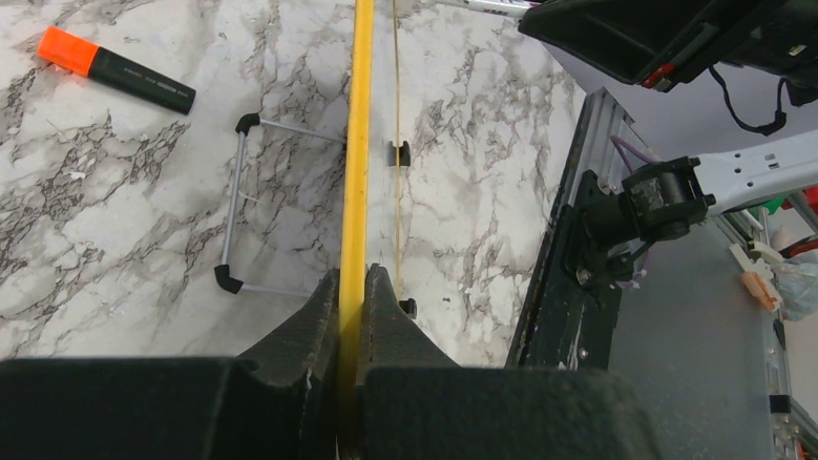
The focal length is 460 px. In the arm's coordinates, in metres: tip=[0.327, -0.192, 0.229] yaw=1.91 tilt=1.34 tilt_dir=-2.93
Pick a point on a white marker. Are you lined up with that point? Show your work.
White marker: at (488, 4)
Going straight down, the gripper lands at: (213, 361)
Gap right in the picture ≈ 0.090 m
Gap up in the picture ≈ 0.189 m
Picture right, in the arm's axes = (cos(yaw), sin(yaw)) = (cos(1.91), sin(1.91)) = (-0.333, 0.943)
Picture up, in the arm's axes = (-sin(yaw), cos(yaw)) = (-0.943, -0.333)
Move = gap right · picture right + gap up · picture up = 0.090 · (-0.333, 0.943) + 0.189 · (-0.943, -0.333) = (-0.208, 0.022) m
Goal = tip + move = (0.327, -0.192) + (-0.208, 0.022) = (0.119, -0.170) m
Length of the move = √((-0.208)² + 0.022²) = 0.209 m
Lined up (within 0.02 m)? 0.209 ≥ 0.02, so no
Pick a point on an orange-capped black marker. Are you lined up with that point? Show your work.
Orange-capped black marker: at (65, 49)
Going straight down, the gripper lands at: (213, 361)
Gap right in the picture ≈ -0.138 m
Gap up in the picture ≈ 0.201 m
Picture right, in the arm's axes = (cos(yaw), sin(yaw)) = (cos(1.91), sin(1.91)) = (-0.333, 0.943)
Picture up, in the arm's axes = (-sin(yaw), cos(yaw)) = (-0.943, -0.333)
Move = gap right · picture right + gap up · picture up = -0.138 · (-0.333, 0.943) + 0.201 · (-0.943, -0.333) = (-0.144, -0.197) m
Goal = tip + move = (0.327, -0.192) + (-0.144, -0.197) = (0.183, -0.389) m
Length of the move = √((-0.144)² + (-0.197)²) = 0.244 m
Lined up (within 0.02 m)? 0.244 ≥ 0.02, so no
